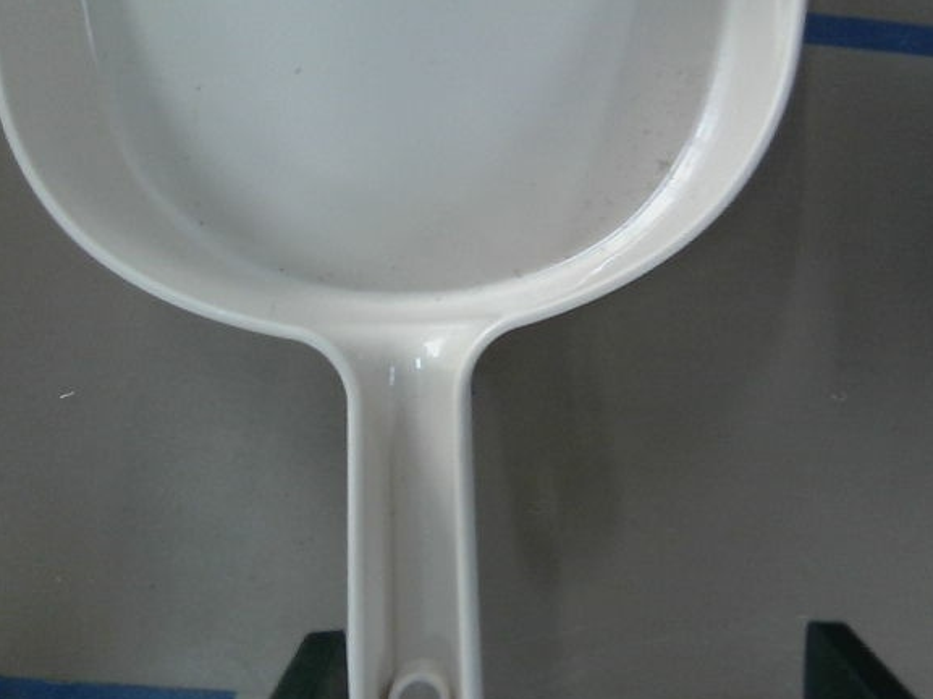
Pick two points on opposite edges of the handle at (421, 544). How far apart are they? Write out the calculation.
Real span: about 3.7 cm
Opposite edges: (349, 546), (475, 544)
Span in the image = sqrt((475 - 349)^2 + (546 - 544)^2) = 126 px
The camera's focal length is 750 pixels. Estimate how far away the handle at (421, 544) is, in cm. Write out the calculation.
Depth = focal length * real span / span in the image = 750 * 3.7 / 126 = 22.0 cm
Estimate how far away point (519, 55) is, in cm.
25.9
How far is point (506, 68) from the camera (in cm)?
26.0
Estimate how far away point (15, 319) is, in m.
0.269
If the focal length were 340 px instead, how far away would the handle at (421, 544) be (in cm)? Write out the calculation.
Depth = focal length * real span / span in the image = 340 * 3.7 / 126 = 10.0 cm
